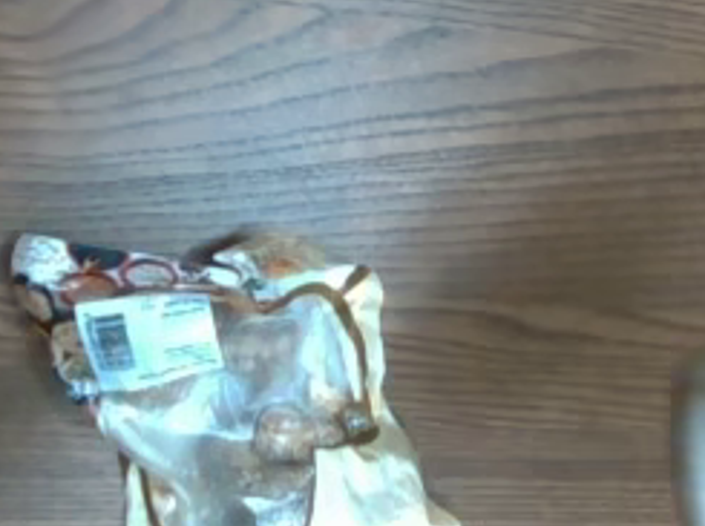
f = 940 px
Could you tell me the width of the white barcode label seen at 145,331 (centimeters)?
4.8
